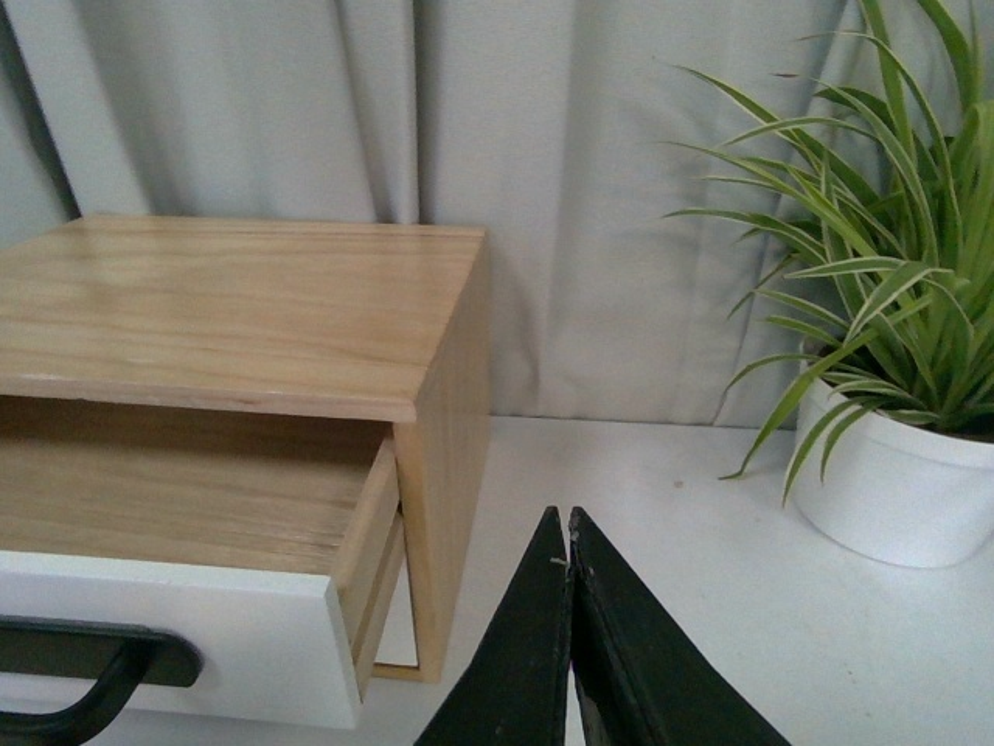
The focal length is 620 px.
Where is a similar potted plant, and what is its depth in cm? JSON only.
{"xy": [892, 387], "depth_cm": 40.9}
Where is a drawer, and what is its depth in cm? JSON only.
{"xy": [239, 532], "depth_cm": 31.6}
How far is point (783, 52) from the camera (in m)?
0.445
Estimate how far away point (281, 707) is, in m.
0.232
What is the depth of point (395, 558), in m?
0.297
